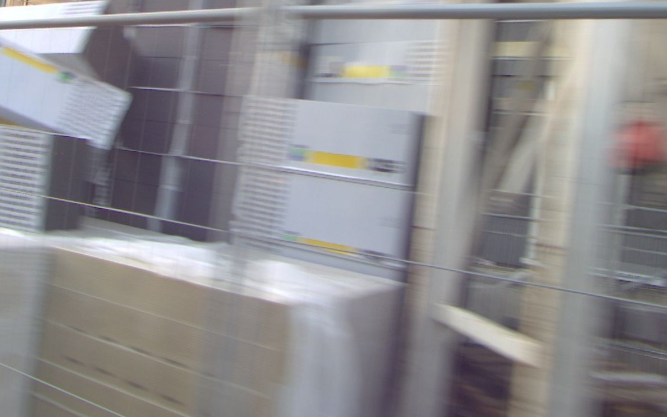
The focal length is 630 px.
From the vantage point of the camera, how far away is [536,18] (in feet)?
4.77

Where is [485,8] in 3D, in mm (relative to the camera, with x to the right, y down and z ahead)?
(318, -407, 1362)

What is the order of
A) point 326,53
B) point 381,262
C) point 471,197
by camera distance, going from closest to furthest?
point 471,197, point 381,262, point 326,53

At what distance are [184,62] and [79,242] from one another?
1408mm

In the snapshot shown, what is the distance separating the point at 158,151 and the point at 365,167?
4.64 feet

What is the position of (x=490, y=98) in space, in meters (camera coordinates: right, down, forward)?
(0.85, -0.58, 3.53)

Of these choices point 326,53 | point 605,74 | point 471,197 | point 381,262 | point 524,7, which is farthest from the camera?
point 326,53

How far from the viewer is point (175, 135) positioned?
3.93 m

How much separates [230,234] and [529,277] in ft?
15.6

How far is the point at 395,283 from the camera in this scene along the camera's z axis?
336 centimetres

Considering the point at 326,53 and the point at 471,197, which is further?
the point at 326,53

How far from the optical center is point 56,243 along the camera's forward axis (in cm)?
287

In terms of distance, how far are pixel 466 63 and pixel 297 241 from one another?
4.21 feet

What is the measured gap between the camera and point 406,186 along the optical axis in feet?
11.0

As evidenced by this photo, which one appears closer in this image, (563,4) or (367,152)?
(563,4)

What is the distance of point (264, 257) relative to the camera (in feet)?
12.0

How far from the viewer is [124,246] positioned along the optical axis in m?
3.10

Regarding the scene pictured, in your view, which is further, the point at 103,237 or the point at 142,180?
the point at 142,180

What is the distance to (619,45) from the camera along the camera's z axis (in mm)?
2152

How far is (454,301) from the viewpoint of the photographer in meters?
3.12

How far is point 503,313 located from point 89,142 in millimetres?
6662

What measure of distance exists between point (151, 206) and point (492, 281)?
4.82 m

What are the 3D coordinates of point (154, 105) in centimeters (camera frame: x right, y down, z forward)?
(-117, -64, 400)
